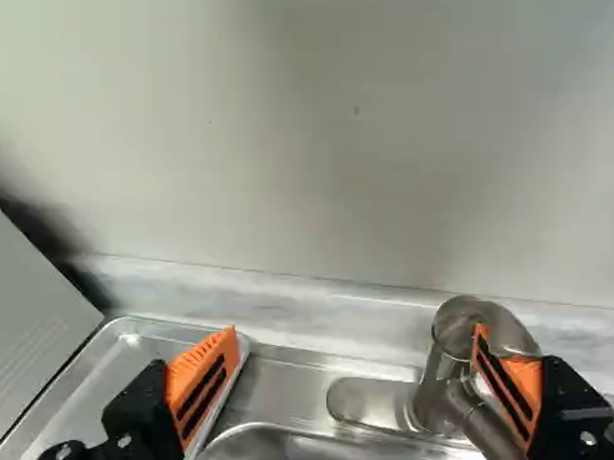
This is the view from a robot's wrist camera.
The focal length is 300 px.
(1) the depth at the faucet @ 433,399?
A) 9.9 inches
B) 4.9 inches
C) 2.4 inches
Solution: A)
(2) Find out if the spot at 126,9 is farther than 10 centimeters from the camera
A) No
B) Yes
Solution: B)
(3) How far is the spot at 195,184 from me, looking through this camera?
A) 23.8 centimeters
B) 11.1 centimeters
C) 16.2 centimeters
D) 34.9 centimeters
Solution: D)
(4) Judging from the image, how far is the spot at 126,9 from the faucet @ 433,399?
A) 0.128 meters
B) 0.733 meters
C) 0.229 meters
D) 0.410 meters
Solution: D)
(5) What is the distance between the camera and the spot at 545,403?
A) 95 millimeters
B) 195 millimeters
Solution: A)
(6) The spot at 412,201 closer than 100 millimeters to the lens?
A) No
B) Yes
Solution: A)
